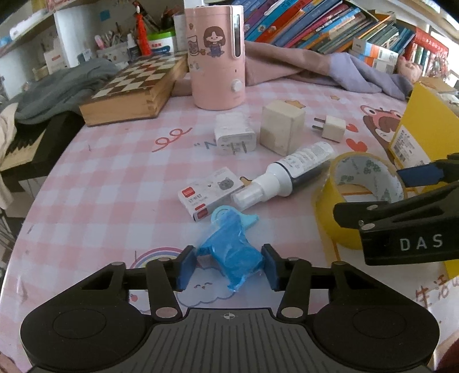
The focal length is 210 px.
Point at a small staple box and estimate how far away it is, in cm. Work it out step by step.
Location: (204, 194)
Edges: (185, 207), (237, 177)
Span in pixels = sqrt((237 - 185)^2 + (207 - 177)^2) = 60 px
Actual span ≈ 5.5 cm
Distance from the camera = focal length * actual span / span in pixels = 210 * 5.5 / 60 = 19.2 cm
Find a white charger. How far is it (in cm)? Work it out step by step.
Location: (235, 136)
Edges: (214, 135), (253, 130)
Span in pixels = sqrt((253 - 214)^2 + (135 - 130)^2) = 39 px
Actual span ≈ 4.3 cm
Distance from the camera = focal length * actual span / span in pixels = 210 * 4.3 / 39 = 23.2 cm
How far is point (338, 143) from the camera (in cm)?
25.7
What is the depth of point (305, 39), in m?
0.427
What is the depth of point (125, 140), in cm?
27.2
